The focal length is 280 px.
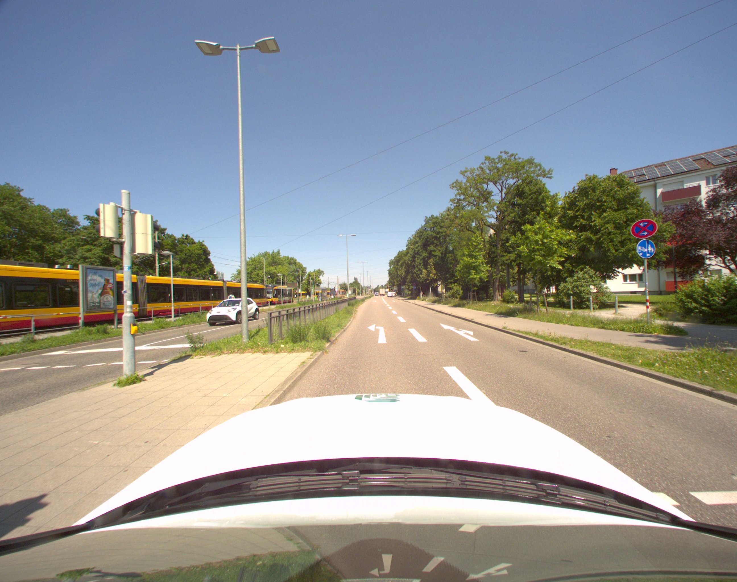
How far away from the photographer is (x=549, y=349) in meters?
7.10

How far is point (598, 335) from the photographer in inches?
322

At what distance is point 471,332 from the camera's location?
1013 cm

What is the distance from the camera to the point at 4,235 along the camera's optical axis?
153 ft

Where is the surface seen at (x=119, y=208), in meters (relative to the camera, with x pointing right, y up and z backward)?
(-4.35, 1.37, -4.71)

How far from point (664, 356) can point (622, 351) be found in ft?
3.19

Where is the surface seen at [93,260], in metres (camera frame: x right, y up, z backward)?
(-41.55, 4.24, -40.86)

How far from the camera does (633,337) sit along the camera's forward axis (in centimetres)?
763

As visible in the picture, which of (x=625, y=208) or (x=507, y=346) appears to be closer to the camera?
(x=507, y=346)

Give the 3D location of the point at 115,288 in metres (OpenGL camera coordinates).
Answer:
(-11.80, 0.06, -12.62)

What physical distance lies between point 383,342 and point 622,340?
254 inches

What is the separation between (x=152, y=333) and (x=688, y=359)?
18.5 meters

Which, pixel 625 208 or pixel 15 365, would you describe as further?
pixel 625 208

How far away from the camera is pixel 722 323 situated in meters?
9.38

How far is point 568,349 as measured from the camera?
6.79 m

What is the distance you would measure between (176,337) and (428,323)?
11.2 metres

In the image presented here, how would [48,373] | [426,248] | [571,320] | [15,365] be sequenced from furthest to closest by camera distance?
[426,248]
[571,320]
[15,365]
[48,373]

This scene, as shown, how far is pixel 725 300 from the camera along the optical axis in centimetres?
956

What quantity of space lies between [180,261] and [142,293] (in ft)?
143

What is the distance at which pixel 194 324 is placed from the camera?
16411 mm

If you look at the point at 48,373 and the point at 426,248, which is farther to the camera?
the point at 426,248

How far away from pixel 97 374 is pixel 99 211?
3.72 meters

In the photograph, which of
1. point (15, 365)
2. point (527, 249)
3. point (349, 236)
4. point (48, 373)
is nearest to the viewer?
point (48, 373)
